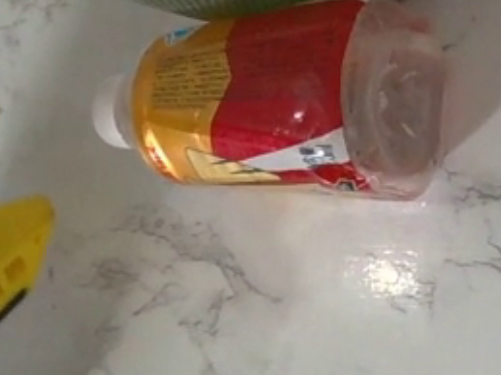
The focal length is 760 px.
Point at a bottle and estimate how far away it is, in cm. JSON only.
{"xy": [277, 118], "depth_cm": 21.6}
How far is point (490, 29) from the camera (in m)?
0.24
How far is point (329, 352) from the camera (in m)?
0.26
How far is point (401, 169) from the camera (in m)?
0.22
